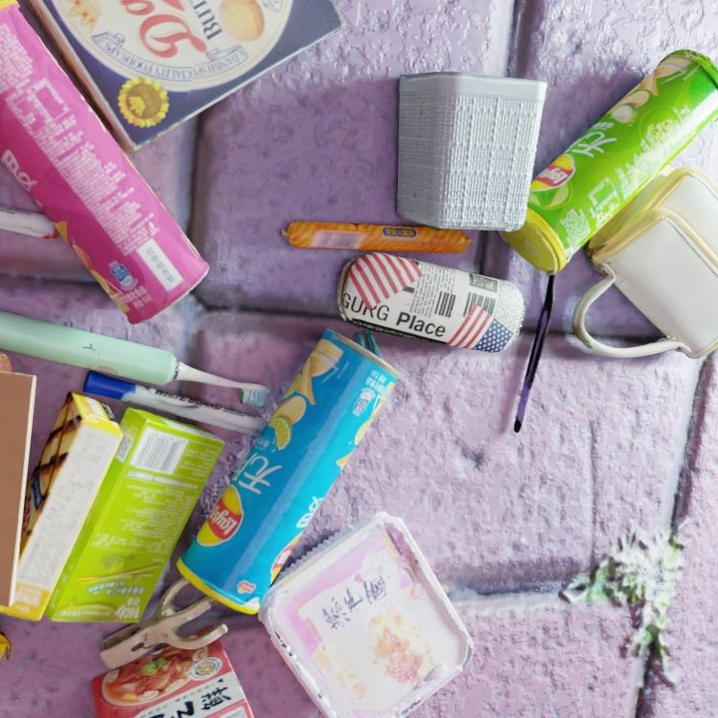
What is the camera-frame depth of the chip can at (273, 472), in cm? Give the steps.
Edge pixels: (361, 345), (208, 596)
Actual size across the view ≈ 22.2 cm
Size in pixels = √((361 − 208)² + (596 − 345)²) = 294 px
Focal length ≈ 920 px
Distance from the camera = focal length × actual size / size in pixels = 920 × 22.2 / 294 = 69.5 cm
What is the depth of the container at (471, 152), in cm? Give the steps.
Edge pixels: (471, 74), (471, 230)
Actual size across the view ≈ 12.0 cm
Size in pixels = 230 − 74 = 156 px
Distance from the camera = focal length × actual size / size in pixels = 920 × 12.0 / 156 = 70.8 cm
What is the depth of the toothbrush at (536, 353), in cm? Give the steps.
Edge pixels: (555, 274), (515, 432)
Actual size across the view ≈ 14.3 cm
Size in pixels = √((555 − 515)² + (432 − 274)²) = 163 px
Distance from the camera = focal length × actual size / size in pixels = 920 × 14.3 / 163 = 80.7 cm
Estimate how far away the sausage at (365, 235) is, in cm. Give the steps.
Edge pixels: (282, 234), (471, 241)
Actual size across the view ≈ 14.9 cm
Size in pixels = √((471 − 282)² + (241 − 234)²) = 189 px
Distance from the camera = focal length × actual size / size in pixels = 920 × 14.9 / 189 = 72.5 cm
